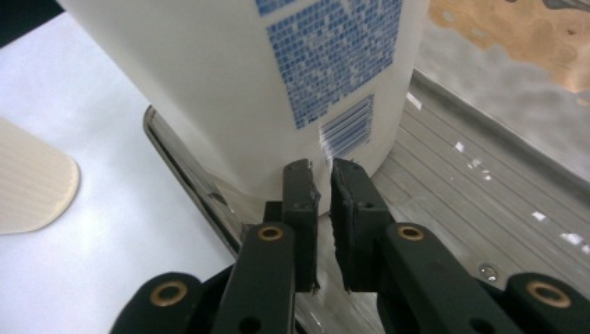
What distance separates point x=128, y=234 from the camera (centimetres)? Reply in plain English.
Measured from the camera, point x=128, y=234 is 17.8 centimetres away.

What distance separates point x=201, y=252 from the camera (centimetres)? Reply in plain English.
Measured from the camera, point x=201, y=252 is 16.7 centimetres away.

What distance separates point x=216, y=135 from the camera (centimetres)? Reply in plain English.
Measured from the camera, point x=216, y=135 is 6.7 centimetres away.

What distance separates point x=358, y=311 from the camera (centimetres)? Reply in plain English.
Measured from the camera, point x=358, y=311 is 14.3 centimetres away.

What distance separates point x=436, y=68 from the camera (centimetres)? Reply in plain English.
Measured from the camera, point x=436, y=68 is 18.6 centimetres away.

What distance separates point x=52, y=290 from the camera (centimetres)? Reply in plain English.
Measured from the camera, point x=52, y=290 is 16.9 centimetres away.

